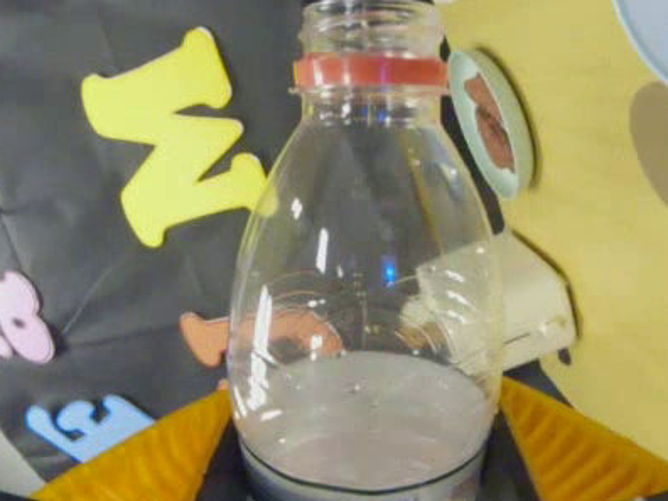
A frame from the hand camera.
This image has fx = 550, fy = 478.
What is the distance between the round disc at (490,120) and the point at (419,96), measured point to point? Tell me briefly.
Answer:
About 590 mm, straight-line.
What is the distance between the point at (483,353) and the point at (581,473), measured point to point? Tell me briefly.
Answer:
About 36 mm, straight-line.
What is the distance between the point at (397,323) and the point at (184,201), measured point to point? Tell me briefly.
Answer:
About 931 mm, straight-line.
What is the distance between the point at (156,390) and the point at (49,112), measured point to point? Tell me briefly.
Answer:
About 717 mm, straight-line.
In this image, which is closer: the point at (483,353) or the round disc at (490,120)? Tell me briefly.
Answer:
The point at (483,353) is closer.
Please identify which of the point at (156,390) and the point at (581,473) is nearest the camera. Tell me briefly.
Answer:
The point at (581,473).
